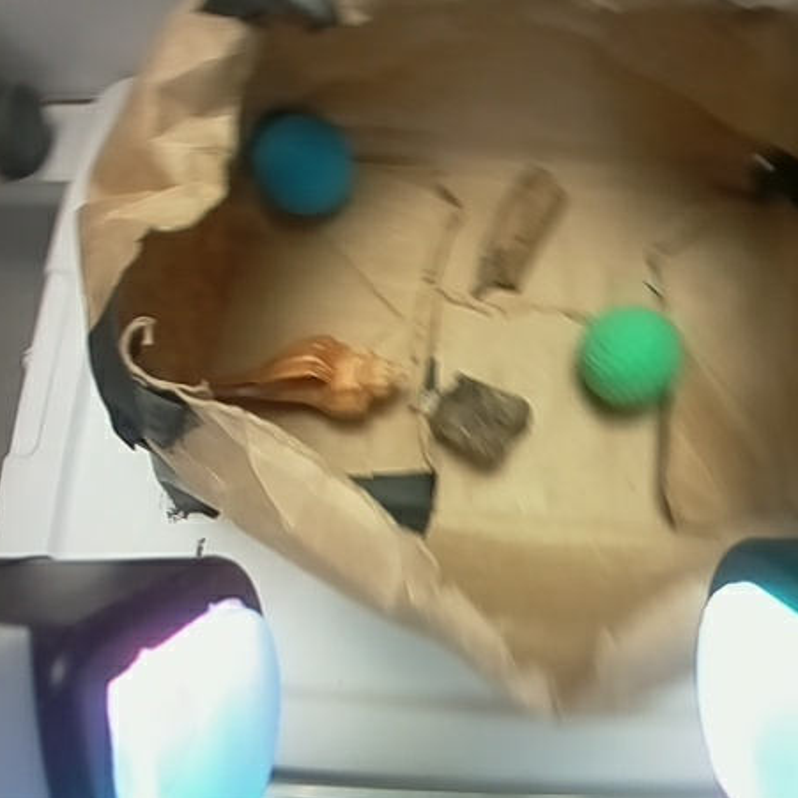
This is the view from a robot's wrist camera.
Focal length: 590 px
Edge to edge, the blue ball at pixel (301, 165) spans 4.3 centimeters.
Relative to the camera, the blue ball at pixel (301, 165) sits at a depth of 23.2 centimeters.
